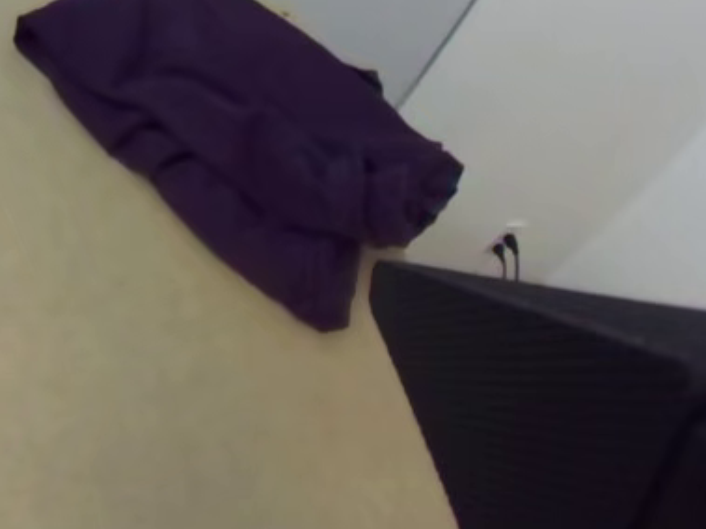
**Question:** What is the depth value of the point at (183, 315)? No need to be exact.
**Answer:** It's about 0.32 metres away.

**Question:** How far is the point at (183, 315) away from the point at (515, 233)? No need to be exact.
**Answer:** I get 1.16 metres.

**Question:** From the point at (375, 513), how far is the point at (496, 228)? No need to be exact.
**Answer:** 1.07 metres or so.

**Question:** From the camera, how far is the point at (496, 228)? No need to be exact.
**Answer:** Roughly 1.33 metres.

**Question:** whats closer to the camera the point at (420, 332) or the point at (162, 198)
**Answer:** The point at (420, 332) is nearer the lens.

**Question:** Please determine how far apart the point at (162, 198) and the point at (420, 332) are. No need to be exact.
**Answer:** Around 0.28 metres.

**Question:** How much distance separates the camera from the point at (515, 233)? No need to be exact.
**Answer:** Approximately 1.39 metres.

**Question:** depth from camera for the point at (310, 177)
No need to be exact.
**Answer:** I'd estimate 0.33 metres.

